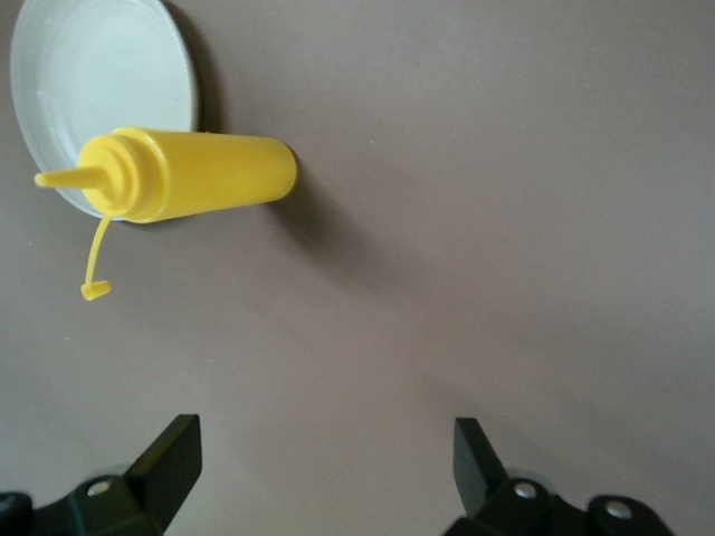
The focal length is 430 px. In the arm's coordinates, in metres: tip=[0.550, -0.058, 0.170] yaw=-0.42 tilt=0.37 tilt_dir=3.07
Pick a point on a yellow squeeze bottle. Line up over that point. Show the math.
Yellow squeeze bottle: pixel (142, 175)
Spot straight below the gripper: (423, 297)
Gap right in the image ≈ -0.104 m
Gap up in the image ≈ 0.093 m
Image right, in the arm's axes = (cos(yaw), sin(yaw)) = (cos(-0.42), sin(-0.42)) = (0.913, -0.408)
Image up, in the arm's axes = (-sin(yaw), cos(yaw)) = (0.408, 0.913)
Move = gap right * image right + gap up * image up = -0.104 * (0.913, -0.408) + 0.093 * (0.408, 0.913) = (-0.057, 0.127) m
Goal = tip + move = (0.550, -0.058) + (-0.057, 0.127) = (0.493, 0.069) m
Length of the move = sqrt((-0.057)^2 + 0.127^2) = 0.139 m
Lined up before moving (within 0.02 m)? 0.139 >= 0.02, so no
